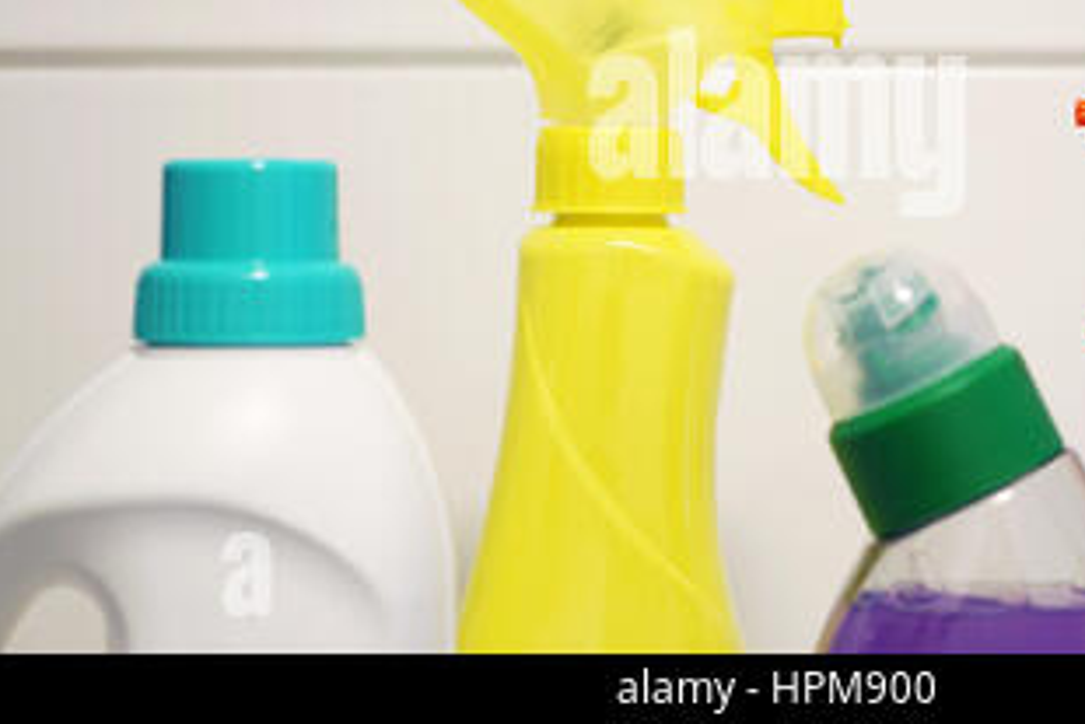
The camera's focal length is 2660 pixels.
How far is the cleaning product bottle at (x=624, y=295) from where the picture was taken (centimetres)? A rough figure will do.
59 cm

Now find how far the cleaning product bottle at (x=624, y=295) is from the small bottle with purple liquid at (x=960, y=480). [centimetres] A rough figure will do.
9 cm

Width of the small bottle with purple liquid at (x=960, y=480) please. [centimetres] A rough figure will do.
9 cm

